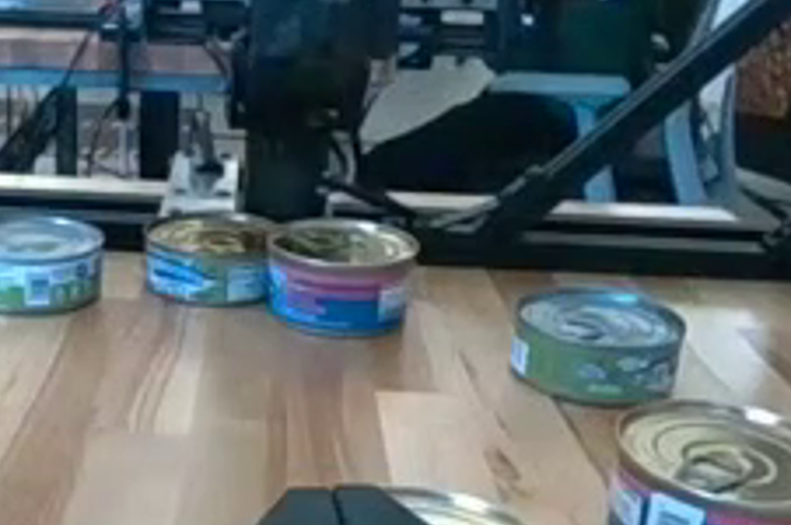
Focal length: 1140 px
Operator: the blue-labelled can at (344, 260), width
No need to be exact.
Robot: The width of the blue-labelled can at (344, 260) is 75 mm.
Operator: Can you see whether the blue-labelled can at (344, 260) or the gold-lidded tin at (733, 481) is farther from the camera?
Robot: Ranking the blue-labelled can at (344, 260) and the gold-lidded tin at (733, 481) by depth, the farther comes out as the blue-labelled can.
